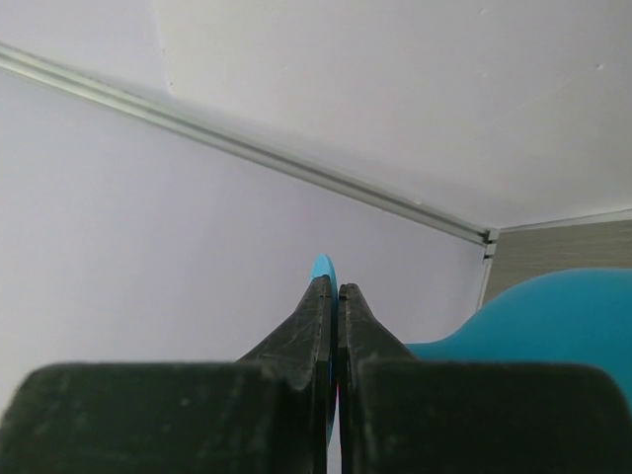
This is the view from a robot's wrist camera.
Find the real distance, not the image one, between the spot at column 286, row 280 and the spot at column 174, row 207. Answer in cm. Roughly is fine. 22 centimetres.
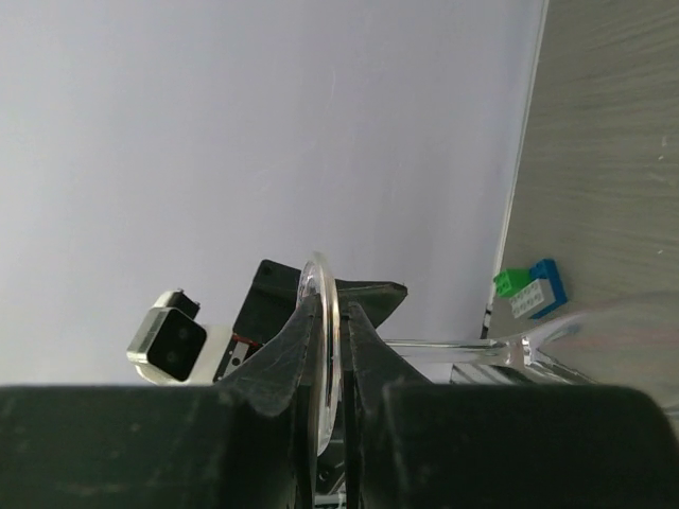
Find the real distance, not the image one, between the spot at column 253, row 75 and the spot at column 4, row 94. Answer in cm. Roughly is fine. 33 centimetres.
